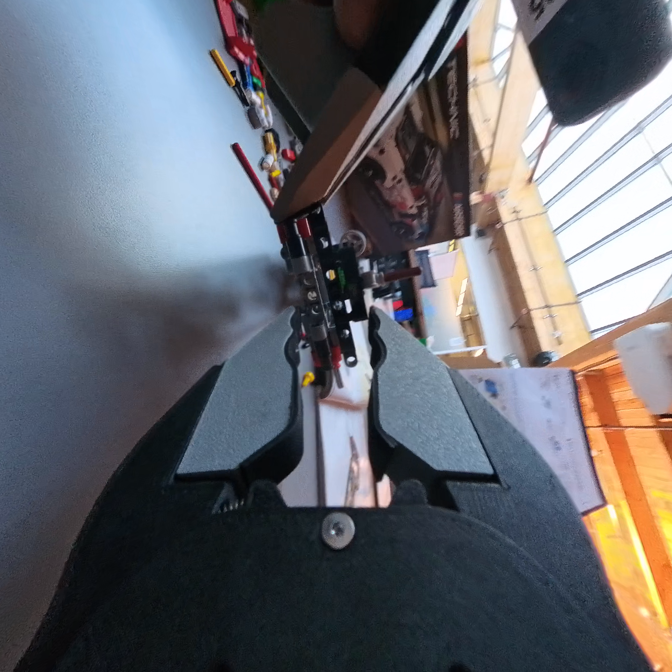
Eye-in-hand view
The depth of pixel [17, 108] minus the depth of pixel [147, 473] comes out to 3.3 centimeters.
The depth of pixel [305, 296] minus the depth of pixel [143, 518] comes out to 9.0 centimeters.
The depth of pixel [248, 186] minus the depth of pixel [3, 587] comes out to 15.7 centimeters.
